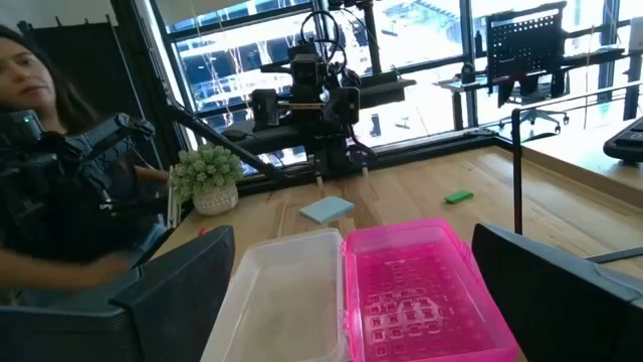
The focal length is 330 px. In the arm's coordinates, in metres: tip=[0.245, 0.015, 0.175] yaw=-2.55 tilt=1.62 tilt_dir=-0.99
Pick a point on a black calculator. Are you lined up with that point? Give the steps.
Black calculator: pixel (624, 146)
Spot straight below the gripper: below the image
Error right in the image ≈ 0.186 m
Error up in the image ≈ 0.115 m
Image right, in the arm's axes = (cos(yaw), sin(yaw)) = (cos(-2.55), sin(-2.55)) = (-0.830, -0.558)
Image up, in the arm's axes = (-sin(yaw), cos(yaw)) = (0.558, -0.830)
Move = error right × image right + error up × image up = 0.186 × (-0.830, -0.558) + 0.115 × (0.558, -0.830) = (-0.090, -0.199) m
Target = tip + move = (0.245, 0.015) + (-0.090, -0.199) = (0.155, -0.184) m
Distance to move = √((-0.090)² + (-0.199)²) = 0.218 m
Lined up (within 0.02 m)? 0.218 ≥ 0.02, so no
